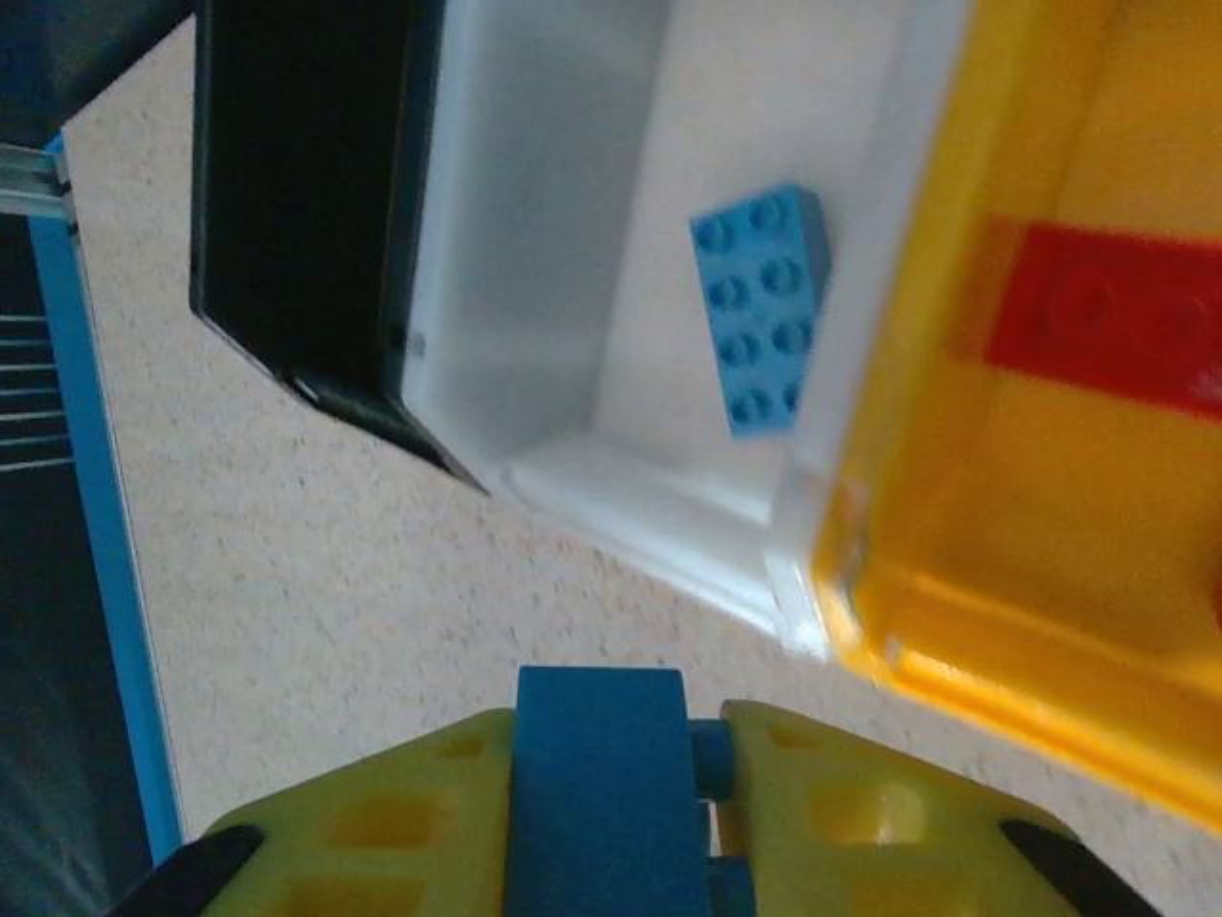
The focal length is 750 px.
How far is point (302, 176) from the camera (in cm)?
27.4
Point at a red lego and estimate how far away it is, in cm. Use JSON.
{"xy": [1108, 335], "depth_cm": 15.5}
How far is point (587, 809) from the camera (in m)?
0.072
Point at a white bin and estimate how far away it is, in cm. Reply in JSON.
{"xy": [556, 230], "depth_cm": 21.6}
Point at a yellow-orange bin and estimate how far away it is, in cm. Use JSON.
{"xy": [898, 633], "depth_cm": 17.1}
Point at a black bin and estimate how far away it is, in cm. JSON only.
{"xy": [308, 191], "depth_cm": 27.7}
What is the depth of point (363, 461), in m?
0.351
